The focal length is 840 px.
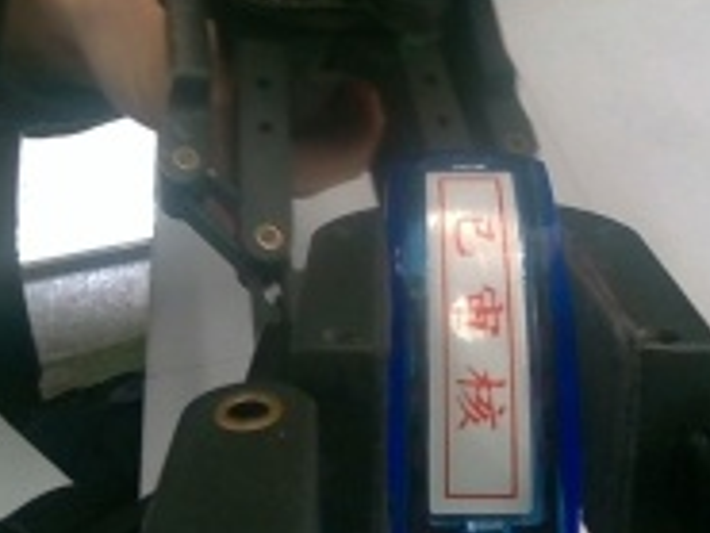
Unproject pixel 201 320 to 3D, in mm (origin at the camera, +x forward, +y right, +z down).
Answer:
(355, -64, 22)

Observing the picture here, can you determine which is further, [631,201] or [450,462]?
[631,201]

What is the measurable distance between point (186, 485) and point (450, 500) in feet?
0.106

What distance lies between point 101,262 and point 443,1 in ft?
4.154

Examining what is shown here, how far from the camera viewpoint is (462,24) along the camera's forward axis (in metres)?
0.185

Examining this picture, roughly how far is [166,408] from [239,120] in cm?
18.6

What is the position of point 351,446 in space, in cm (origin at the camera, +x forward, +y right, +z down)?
(7.9, 0.0, 1.7)

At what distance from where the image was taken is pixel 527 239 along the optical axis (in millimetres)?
93

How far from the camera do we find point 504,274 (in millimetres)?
91

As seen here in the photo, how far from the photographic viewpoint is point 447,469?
86 mm

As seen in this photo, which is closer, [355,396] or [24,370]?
[355,396]

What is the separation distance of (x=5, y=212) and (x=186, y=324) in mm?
155

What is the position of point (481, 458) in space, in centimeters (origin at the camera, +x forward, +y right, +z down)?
(8.6, 1.3, 2.0)

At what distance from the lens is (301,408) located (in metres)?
0.072

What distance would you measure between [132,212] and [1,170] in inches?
40.30

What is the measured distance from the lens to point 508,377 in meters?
0.087

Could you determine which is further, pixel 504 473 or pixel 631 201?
pixel 631 201

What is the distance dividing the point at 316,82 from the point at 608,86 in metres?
0.284

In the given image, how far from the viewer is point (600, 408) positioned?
0.081 m

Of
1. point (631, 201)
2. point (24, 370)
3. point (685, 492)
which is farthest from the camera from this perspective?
point (24, 370)

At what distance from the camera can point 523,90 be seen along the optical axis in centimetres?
43.9

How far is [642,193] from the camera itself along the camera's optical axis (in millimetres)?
375

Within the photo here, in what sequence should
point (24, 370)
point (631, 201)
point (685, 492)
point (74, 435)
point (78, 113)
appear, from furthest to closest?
point (24, 370) → point (74, 435) → point (631, 201) → point (78, 113) → point (685, 492)
